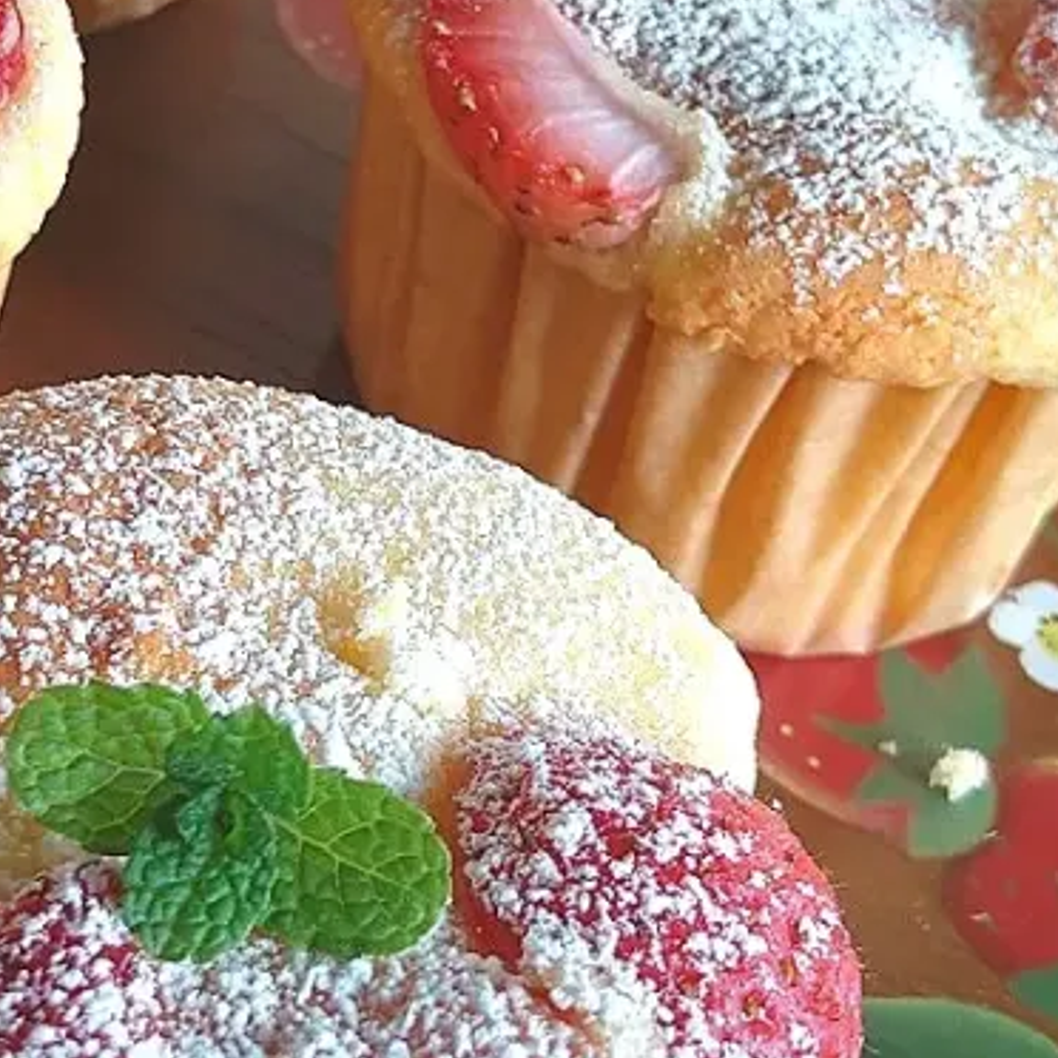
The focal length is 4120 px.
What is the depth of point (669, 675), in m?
0.25
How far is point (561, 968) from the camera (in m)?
0.23
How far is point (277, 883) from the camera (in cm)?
22.6
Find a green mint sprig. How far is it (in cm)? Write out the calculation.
Pixel: (228, 826)
Edges: (7, 735), (439, 917)
Size in pixels = sqrt((439 - 7)**2 + (917 - 735)**2) = 469 px
True size ~ 2.6 cm
Depth = focal length * true size / size in pixels = 4120 * 2.6 / 469 = 22.8 cm
